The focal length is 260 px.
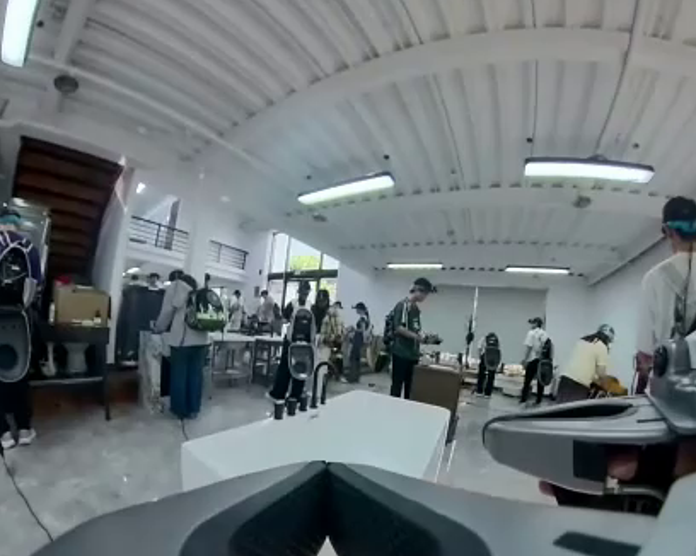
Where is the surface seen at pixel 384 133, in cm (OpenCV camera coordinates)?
(37.1, -143.8, 249.0)

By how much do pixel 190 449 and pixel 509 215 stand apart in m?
4.42

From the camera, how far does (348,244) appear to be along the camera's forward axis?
17.868 feet

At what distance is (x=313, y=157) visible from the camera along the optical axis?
2.98 metres

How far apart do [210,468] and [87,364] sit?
9.024ft

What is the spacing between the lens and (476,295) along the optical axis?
5.12 m

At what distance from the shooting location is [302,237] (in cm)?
476.6

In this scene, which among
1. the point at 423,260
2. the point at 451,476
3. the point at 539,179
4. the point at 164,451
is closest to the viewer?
the point at 164,451

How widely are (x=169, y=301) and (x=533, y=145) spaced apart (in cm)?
373.9

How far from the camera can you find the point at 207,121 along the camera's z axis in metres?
2.32

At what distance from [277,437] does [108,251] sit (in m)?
3.32

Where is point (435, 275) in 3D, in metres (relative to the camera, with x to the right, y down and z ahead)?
(1.882, -0.090, 5.479)

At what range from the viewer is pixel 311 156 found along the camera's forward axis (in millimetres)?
2936

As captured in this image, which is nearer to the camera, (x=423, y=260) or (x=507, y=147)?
(x=507, y=147)

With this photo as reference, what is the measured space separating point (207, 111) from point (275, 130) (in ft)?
2.29

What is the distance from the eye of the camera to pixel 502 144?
2.29m

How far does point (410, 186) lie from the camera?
132.34 inches

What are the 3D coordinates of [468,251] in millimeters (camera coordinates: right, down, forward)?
(2343, -572, 4924)

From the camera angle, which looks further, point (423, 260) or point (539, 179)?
point (423, 260)

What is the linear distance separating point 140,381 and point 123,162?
2562mm

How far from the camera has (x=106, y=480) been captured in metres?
0.82

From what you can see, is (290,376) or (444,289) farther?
(444,289)

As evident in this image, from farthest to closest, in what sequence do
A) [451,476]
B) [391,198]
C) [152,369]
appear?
[391,198] → [152,369] → [451,476]
